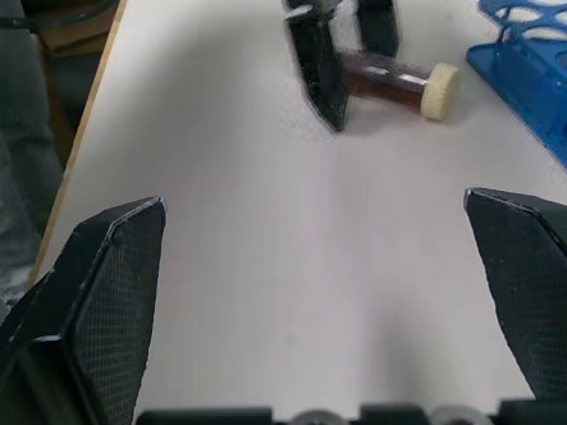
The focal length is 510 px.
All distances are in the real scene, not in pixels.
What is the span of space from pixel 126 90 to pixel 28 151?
0.652 metres

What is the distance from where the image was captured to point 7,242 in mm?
879

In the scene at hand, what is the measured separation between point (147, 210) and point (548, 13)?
0.330 meters

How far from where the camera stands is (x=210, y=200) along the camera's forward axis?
0.890ft

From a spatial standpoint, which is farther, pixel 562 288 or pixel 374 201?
pixel 374 201

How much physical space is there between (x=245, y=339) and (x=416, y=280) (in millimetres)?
80

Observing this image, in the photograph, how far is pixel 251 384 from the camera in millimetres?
194

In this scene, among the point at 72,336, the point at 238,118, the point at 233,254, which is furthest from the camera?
the point at 238,118

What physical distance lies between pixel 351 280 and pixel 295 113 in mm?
139

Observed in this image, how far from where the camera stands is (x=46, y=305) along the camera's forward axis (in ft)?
0.209

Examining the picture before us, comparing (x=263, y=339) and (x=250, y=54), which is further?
(x=250, y=54)

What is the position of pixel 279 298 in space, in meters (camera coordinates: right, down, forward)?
(-0.001, 0.038, 0.223)

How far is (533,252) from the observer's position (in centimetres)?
7.9

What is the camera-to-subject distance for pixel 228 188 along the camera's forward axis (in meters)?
0.277

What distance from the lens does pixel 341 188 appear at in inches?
10.76

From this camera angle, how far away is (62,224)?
0.267m

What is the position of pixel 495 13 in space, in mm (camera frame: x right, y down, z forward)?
(140, -131, 330)

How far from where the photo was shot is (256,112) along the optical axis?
0.331 m

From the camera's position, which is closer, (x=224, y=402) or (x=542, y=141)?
(x=224, y=402)

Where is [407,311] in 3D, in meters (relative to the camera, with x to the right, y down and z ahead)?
(0.053, 0.042, 0.215)

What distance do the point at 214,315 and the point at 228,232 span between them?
0.162ft

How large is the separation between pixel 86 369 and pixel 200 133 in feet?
0.863

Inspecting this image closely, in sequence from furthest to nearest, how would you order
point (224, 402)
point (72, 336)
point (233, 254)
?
point (233, 254), point (224, 402), point (72, 336)
